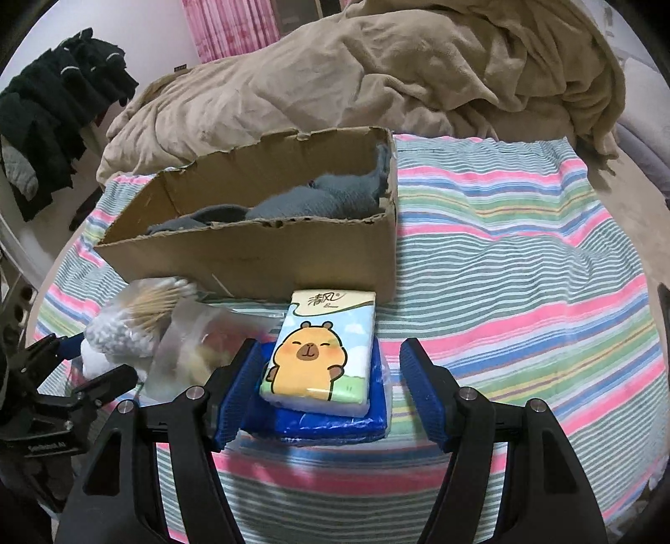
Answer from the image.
What depth does the camera see pixel column 487, row 298 at?

14.4 centimetres

What's the distance between pixel column 367, row 393 and pixel column 443, row 327?

7.1 centimetres

how far away is pixel column 329, row 52 from the camera in this shot

25.0 centimetres

